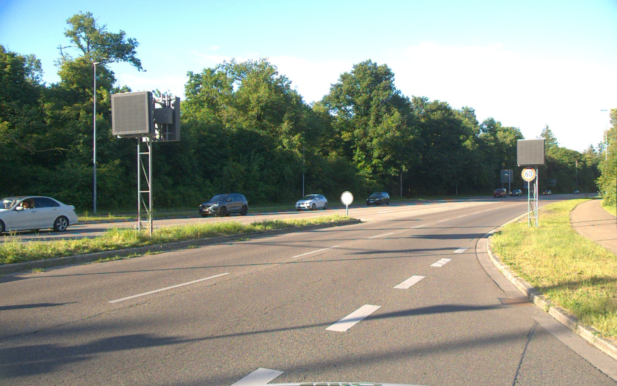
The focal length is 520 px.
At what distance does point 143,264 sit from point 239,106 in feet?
163

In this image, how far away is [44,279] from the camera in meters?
9.00

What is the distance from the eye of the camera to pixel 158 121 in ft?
46.4

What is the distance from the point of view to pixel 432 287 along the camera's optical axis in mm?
8739

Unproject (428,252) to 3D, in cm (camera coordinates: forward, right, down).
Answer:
(1352, 299, 156)

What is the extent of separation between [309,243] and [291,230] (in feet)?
16.3

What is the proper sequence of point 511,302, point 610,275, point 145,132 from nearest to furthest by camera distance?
point 511,302 < point 610,275 < point 145,132

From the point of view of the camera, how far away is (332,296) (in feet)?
25.4

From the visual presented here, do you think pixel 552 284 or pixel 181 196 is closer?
pixel 552 284

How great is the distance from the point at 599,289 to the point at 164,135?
11094 mm

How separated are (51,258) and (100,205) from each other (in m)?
29.5

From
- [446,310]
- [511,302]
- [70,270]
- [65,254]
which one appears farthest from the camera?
[65,254]

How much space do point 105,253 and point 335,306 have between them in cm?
676

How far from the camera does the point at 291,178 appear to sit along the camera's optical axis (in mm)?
60024

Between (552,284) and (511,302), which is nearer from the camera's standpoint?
(511,302)

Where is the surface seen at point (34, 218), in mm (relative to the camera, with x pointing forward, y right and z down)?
(19899, -10716, 1061)

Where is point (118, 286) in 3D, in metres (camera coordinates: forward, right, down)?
(8.24, -3.10, 1.46)

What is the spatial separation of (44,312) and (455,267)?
309 inches

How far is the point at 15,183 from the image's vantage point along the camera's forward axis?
1440 inches

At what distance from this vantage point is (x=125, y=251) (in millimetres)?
12237

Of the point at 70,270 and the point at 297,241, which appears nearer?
the point at 70,270

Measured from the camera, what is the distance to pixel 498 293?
8.20m

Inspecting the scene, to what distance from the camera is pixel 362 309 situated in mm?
6898
